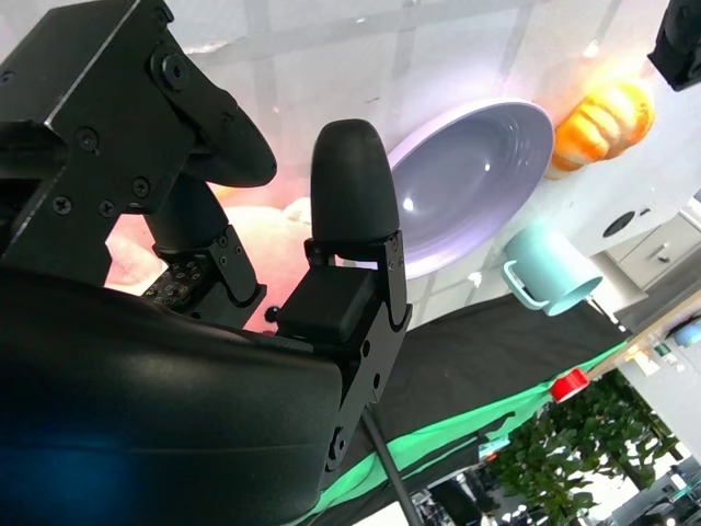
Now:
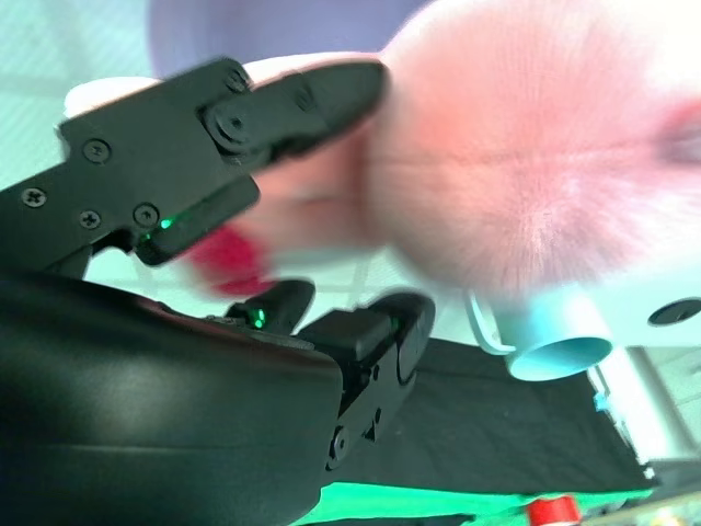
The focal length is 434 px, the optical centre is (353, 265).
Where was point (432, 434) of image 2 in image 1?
[468, 366]
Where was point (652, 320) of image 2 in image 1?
[605, 234]
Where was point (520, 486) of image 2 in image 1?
[542, 376]
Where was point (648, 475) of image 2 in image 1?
[622, 329]
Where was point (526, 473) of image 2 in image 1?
[543, 365]
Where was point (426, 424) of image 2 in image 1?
[462, 360]
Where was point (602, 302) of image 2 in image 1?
[574, 238]
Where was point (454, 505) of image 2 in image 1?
[499, 410]
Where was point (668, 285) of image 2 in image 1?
[611, 212]
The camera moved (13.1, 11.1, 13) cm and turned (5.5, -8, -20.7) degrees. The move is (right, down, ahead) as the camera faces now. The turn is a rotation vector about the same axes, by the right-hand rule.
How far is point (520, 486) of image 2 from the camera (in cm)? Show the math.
In image 1: (542, 376)
Lens distortion: small
Without the rotation = (542, 376) rotated by (-5.5, 8, 20.7) degrees = (560, 509)
Disparity in x = 560 - 520 = 40 px
Pixels from centre = 560 - 353 = 207 px
Depth = (focal length * move right - pixels from centre * move ahead) / disparity = (434 * 13.1 - 207 * 13) / 40 = (5685.4 - 2691) / 40 = 2994.4 / 40 = 74.9 cm
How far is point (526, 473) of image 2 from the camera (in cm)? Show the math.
In image 1: (543, 365)
Lens distortion: small
Without the rotation = (543, 365) rotated by (-5.5, 8, 20.7) degrees = (565, 498)
Disparity in x = 565 - 526 = 39 px
Pixels from centre = 565 - 353 = 212 px
Depth = (focal length * move right - pixels from centre * move ahead) / disparity = (434 * 13.1 - 212 * 13) / 39 = (5685.4 - 2756) / 39 = 2929.4 / 39 = 75.1 cm
